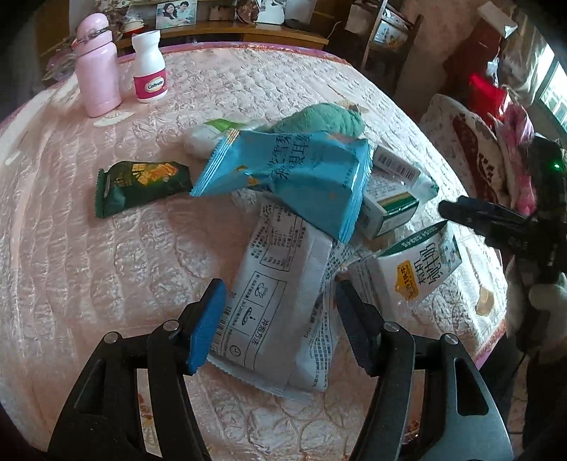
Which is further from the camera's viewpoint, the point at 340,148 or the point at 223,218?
the point at 223,218

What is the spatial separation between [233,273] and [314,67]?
515 mm

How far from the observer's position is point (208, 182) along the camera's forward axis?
0.155m

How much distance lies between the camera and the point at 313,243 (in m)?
0.128

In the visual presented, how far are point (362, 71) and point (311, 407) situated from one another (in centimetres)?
155.0

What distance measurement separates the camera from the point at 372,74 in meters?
1.070

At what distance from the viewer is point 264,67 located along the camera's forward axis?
34.9 centimetres

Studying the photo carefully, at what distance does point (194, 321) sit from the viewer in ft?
0.253

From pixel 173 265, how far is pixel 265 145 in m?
0.113

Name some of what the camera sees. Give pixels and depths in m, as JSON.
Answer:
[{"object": "flat white foil wrapper", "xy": [280, 305], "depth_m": 0.119}, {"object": "squashed milk carton", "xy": [422, 270], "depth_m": 0.134}, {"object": "small dark green wrapper", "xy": [142, 184], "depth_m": 0.149}, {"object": "crinkly blue snack bag", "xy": [301, 170], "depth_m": 0.139}, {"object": "green-and-white box", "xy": [390, 202], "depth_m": 0.143}]

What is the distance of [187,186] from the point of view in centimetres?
16.9

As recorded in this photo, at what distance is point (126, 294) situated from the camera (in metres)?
0.124

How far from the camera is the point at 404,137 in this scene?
1.051 feet

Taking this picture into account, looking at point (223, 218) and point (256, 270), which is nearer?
point (256, 270)

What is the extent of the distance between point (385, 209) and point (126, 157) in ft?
0.808

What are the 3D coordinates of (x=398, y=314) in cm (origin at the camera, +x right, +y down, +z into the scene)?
(7.7, 5.4, 12.0)

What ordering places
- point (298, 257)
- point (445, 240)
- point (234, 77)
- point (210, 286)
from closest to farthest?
point (210, 286), point (298, 257), point (445, 240), point (234, 77)

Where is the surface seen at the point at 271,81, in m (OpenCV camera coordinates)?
(-0.015, -0.264, 0.317)
